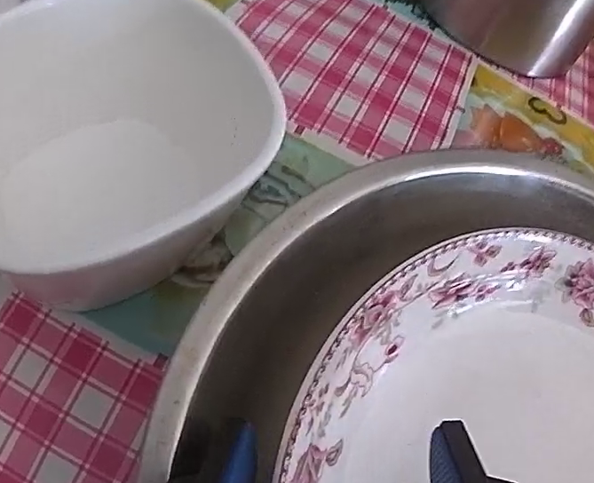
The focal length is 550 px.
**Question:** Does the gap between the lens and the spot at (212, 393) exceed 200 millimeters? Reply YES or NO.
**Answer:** NO.

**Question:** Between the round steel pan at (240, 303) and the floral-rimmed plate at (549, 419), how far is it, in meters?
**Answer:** 0.111 meters.

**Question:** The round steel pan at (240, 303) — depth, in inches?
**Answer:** 5.1 inches.

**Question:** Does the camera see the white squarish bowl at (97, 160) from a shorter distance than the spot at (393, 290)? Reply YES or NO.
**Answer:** NO.

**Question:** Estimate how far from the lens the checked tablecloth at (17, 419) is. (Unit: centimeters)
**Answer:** 15.5 centimeters.

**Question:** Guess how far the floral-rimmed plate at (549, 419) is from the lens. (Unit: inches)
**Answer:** 6.3 inches.

